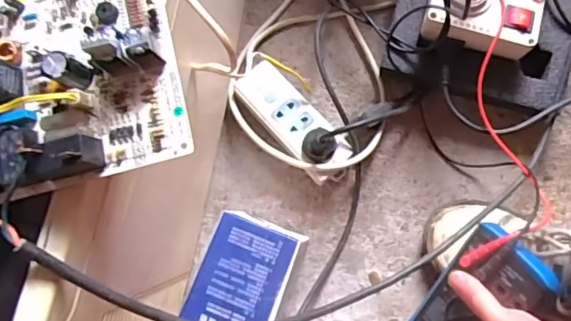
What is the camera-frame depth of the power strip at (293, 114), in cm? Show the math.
Edges: (244, 72), (342, 174)
True size across the view: about 16.5 cm
Size in the image = sqrt((342 - 244)^2 + (174 - 72)^2) = 141 px
Focal length: about 500 px
Distance = focal length * true size / size in the image = 500 * 16.5 / 141 = 58.5 cm
